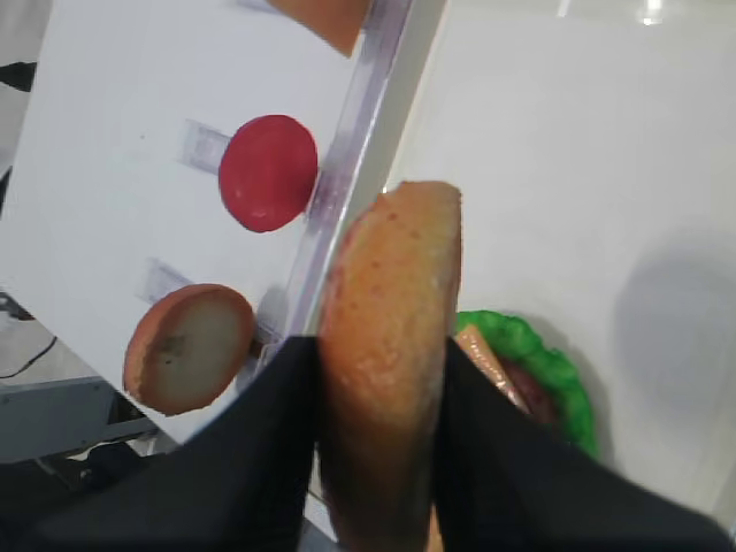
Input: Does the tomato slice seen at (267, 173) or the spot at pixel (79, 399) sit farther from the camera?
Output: Out of the tomato slice seen at (267, 173) and the spot at pixel (79, 399), the one further from the camera is the spot at pixel (79, 399).
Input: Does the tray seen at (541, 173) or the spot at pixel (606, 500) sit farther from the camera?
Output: Out of the tray seen at (541, 173) and the spot at pixel (606, 500), the one further from the camera is the tray seen at (541, 173).
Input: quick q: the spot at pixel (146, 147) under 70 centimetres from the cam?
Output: yes
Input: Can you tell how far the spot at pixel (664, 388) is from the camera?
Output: The range from the camera to the spot at pixel (664, 388) is 28.6 centimetres.
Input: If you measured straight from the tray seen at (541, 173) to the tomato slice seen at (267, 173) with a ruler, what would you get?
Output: From the tray seen at (541, 173) to the tomato slice seen at (267, 173) it is 17.0 centimetres.
